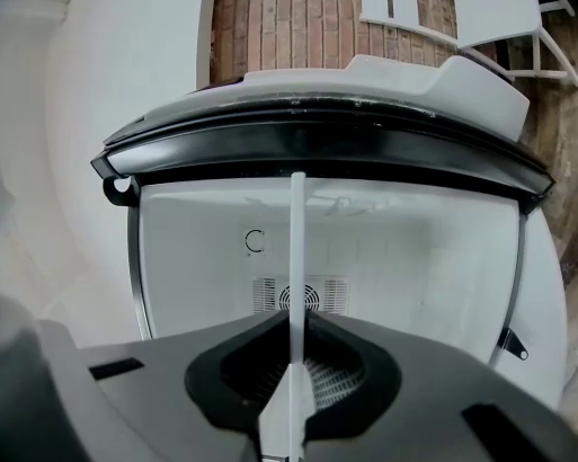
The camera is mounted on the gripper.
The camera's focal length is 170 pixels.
Q1. Estimate the camera's range to pixel (x=188, y=105). [centimeters]
A1. 9.3cm

Q2. Give me the depth of the thin shelf at (x=296, y=268). [centimeters]
A2. 9.5cm

Q3. If you measured straight from the thin shelf at (x=296, y=268) to pixel (x=188, y=105) with a ruler, what would you get? [centimeters]
A3. 13.2cm

Q4. What's the distance to pixel (x=304, y=159) from the camera position? [centimeters]
A4. 12.5cm

Q5. depth from camera for pixel (x=187, y=150)
[centimeters]
A5. 9.8cm

Q6. what depth is pixel (x=188, y=317) at
[centimeters]
A6. 19.4cm

Q7. Which has the lower depth value, pixel (x=343, y=371) or pixel (x=264, y=229)?
A7. pixel (x=343, y=371)

